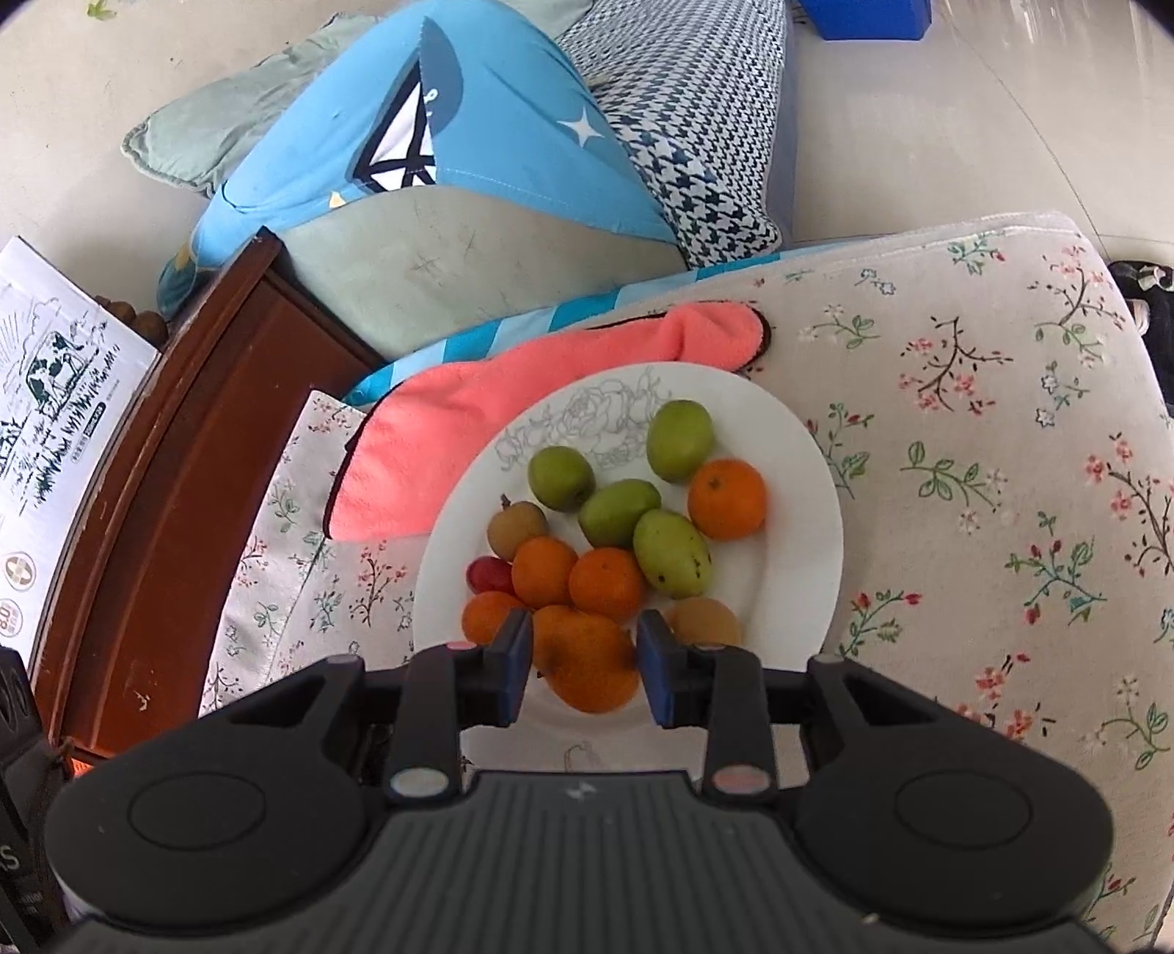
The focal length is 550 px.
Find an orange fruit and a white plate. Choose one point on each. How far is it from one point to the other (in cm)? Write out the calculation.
Orange fruit: at (727, 492), depth ≈ 19.6 cm
White plate: at (776, 577), depth ≈ 19.0 cm
Difference in the image plane ≈ 3.6 cm
Depth difference = 19.6 − 19.0 = 0.6 cm
Total distance = √(difference in the image plane² + depth difference²) = √(3.6² + 0.6²) = 3.6 cm
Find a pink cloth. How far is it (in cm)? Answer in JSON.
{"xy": [425, 432], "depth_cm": 32.8}
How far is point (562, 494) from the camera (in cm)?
24.8
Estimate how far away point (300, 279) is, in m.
0.436
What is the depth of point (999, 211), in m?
0.553
